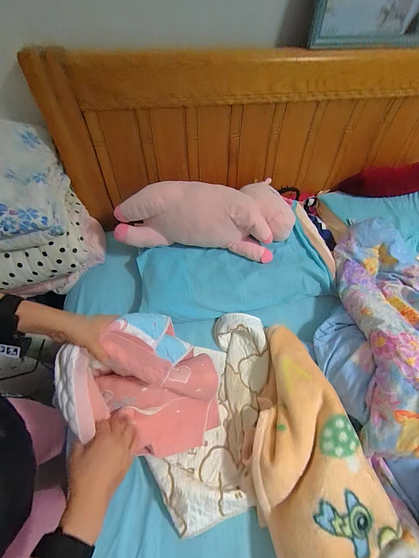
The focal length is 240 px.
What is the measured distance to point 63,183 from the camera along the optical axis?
0.806 meters

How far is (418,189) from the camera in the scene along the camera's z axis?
108.5 centimetres

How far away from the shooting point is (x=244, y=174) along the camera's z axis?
3.940ft

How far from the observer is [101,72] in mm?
631

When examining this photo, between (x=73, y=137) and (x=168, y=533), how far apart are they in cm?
112.9

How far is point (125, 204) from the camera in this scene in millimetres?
753

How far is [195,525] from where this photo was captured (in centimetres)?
53.7

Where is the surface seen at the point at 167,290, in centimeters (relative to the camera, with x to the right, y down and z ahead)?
(-14.0, 3.7, 79.4)

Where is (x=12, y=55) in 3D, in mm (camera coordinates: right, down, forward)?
(-518, -589, 626)

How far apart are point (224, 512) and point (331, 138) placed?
125.4cm

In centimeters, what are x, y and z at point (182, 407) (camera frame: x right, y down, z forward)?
(-7.0, 33.5, 62.0)

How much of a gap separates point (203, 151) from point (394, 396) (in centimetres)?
115.7

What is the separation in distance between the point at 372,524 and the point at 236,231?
2.422ft

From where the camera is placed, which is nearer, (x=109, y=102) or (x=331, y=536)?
(x=331, y=536)

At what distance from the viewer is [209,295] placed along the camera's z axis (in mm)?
787

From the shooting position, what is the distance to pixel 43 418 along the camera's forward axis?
1.999 feet

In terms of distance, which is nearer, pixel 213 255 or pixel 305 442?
pixel 305 442

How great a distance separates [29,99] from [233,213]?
2.275 ft

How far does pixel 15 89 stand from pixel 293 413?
116.4cm

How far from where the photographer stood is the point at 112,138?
0.884 meters

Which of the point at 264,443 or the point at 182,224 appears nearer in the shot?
the point at 264,443

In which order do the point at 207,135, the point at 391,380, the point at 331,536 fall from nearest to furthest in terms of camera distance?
the point at 331,536
the point at 391,380
the point at 207,135

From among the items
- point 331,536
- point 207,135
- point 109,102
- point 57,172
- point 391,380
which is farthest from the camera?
point 207,135
